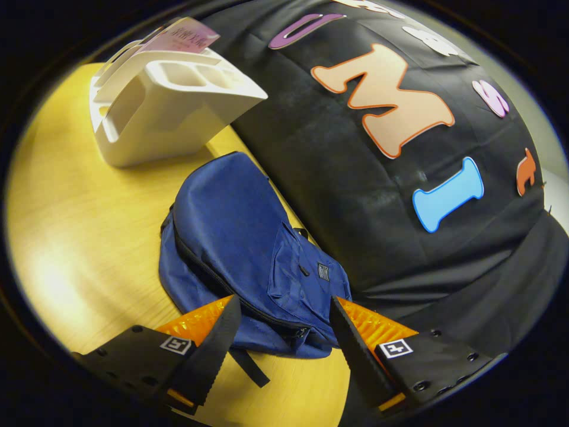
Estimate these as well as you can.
### Can you tell me whether point (313, 79) or point (256, 105) is closer to the camera?
(1) point (256, 105) (2) point (313, 79)
(2) point (313, 79)

### What's the camera depth reading for point (397, 310)?
(1) 12.6 centimetres (2) 128.1 centimetres (3) 59.1 centimetres (4) 27.2 centimetres
(3) 59.1 centimetres

### From where this photo was taken, how far away is point (374, 188)?
(1) 89.6 centimetres (2) 165.4 centimetres (3) 48.5 centimetres
(3) 48.5 centimetres

### Point (362, 93) or point (430, 228): which one is nearer the camera?
(1) point (362, 93) (2) point (430, 228)
(1) point (362, 93)

### Could you work out the distance between point (362, 93) and point (256, 105)?
(1) 31.1 centimetres (2) 18.2 centimetres
(1) 31.1 centimetres

### Tell me the distance from the viewpoint to point (296, 87).
(1) 20.8 centimetres (2) 43.5 centimetres
(2) 43.5 centimetres

